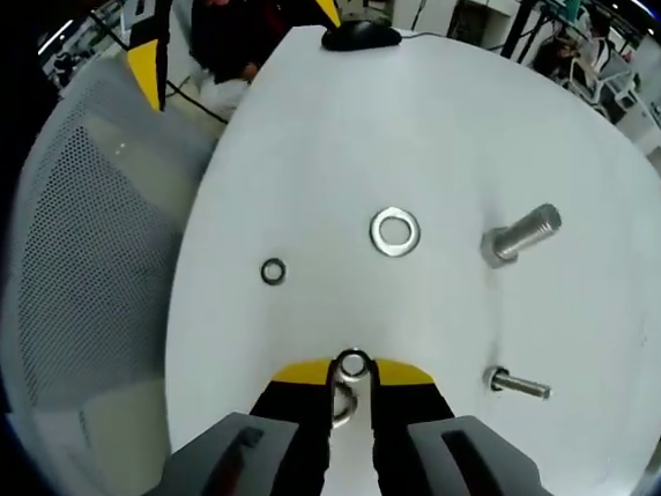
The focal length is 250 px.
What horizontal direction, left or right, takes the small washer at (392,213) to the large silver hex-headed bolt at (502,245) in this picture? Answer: right
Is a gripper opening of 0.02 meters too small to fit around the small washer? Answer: yes
